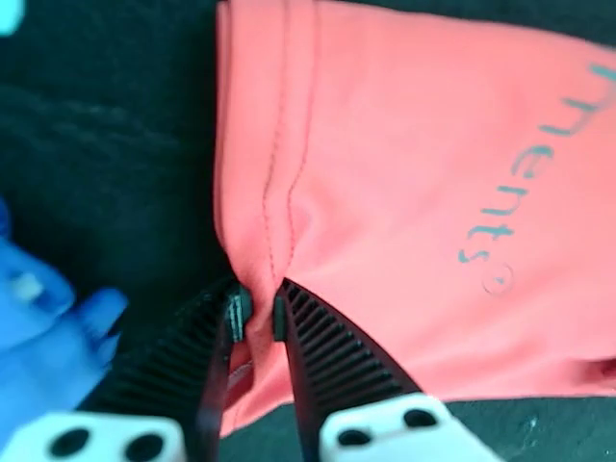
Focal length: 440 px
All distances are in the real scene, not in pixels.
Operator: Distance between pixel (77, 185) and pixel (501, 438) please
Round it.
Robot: 23cm
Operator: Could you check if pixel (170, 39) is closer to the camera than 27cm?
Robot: yes
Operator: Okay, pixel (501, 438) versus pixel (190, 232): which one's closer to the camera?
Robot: pixel (190, 232)
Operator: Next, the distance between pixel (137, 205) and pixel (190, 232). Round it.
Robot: 2cm
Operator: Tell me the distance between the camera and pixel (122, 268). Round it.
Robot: 15cm
